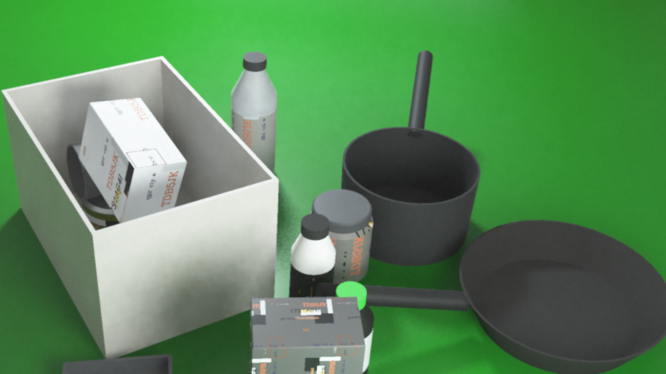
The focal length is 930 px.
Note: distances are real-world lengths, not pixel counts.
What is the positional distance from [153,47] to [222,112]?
0.235m

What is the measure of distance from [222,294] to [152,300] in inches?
3.31

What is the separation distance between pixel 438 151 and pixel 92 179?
17.37 inches

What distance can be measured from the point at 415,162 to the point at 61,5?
0.779 m

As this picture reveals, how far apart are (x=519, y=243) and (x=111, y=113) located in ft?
1.681

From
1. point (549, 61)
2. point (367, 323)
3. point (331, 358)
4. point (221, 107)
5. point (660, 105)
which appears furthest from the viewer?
point (549, 61)

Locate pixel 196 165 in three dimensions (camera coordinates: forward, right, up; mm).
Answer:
(1154, -169, 26)

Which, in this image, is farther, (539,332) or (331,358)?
(539,332)

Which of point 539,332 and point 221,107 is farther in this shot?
point 221,107

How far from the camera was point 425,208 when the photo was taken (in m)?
1.077

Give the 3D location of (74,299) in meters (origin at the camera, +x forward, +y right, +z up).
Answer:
(1.033, -0.287, -0.125)

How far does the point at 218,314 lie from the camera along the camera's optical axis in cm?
102.8

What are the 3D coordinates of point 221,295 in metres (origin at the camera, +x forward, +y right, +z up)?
(1.014, -0.121, -0.119)

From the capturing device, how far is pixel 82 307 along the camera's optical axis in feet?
3.299

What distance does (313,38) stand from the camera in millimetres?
1608

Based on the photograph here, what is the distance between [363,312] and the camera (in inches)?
36.42

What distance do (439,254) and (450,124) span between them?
330 mm

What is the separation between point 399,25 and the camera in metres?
1.672

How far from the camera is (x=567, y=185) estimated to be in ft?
4.240

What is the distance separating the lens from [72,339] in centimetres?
99.6

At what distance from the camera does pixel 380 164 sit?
1233 millimetres

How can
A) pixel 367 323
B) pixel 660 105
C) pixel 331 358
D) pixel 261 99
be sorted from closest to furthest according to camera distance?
pixel 331 358, pixel 367 323, pixel 261 99, pixel 660 105
